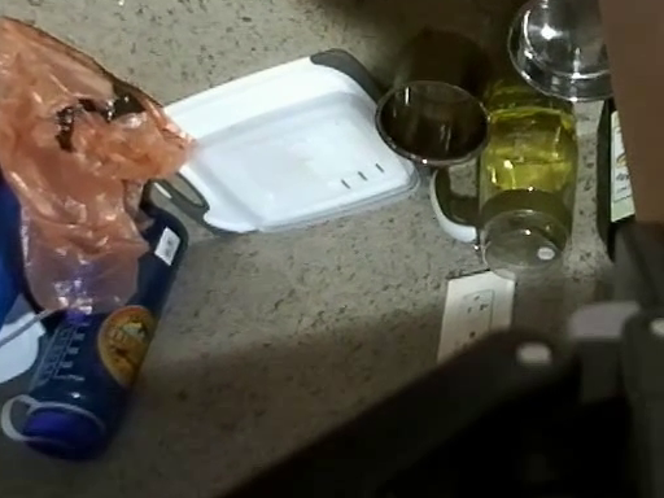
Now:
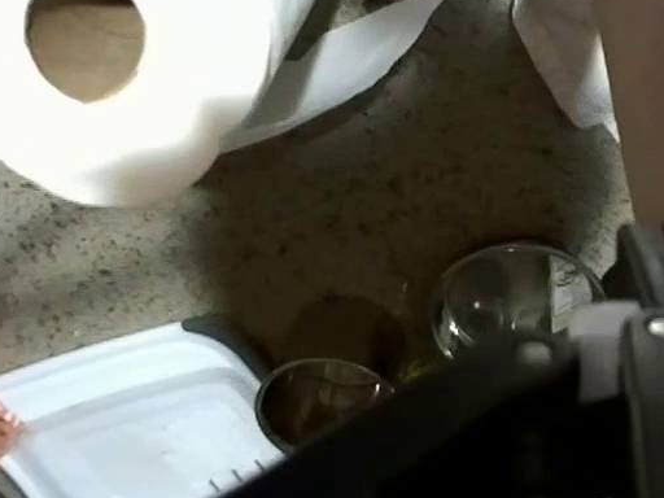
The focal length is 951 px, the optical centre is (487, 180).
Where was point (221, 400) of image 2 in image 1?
[345, 117]
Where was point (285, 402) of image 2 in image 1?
[398, 118]
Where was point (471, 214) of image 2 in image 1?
out of view
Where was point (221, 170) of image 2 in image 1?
out of view
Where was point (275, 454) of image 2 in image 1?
[390, 159]
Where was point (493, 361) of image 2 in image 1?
on the gripper
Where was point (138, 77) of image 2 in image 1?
out of view
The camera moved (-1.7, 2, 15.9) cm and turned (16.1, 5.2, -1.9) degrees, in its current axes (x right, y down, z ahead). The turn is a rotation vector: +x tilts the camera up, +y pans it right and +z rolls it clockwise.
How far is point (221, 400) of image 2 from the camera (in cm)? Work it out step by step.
Same point in image 1: (345, 117)
Lens distortion: small
With the camera's turn undone = (345, 117) rotated by (-16.1, -5.2, 1.9) degrees = (249, 383)
Disparity in x = 249 − 221 = 28 px
Pixels from centre = 249 − 487 = -238 px
Depth = (focal length × move right − pixels from centre × move ahead) / disparity = (951 × (-1.7) − (-238) × 15.9) / 28 = (-1616.7 − (-3784.2)) / 28 = 2167.5 / 28 = 77.4 cm
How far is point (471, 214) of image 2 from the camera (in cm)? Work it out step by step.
Same point in image 1: out of view, so can't triangulate
Depth ≈ 67.7 cm
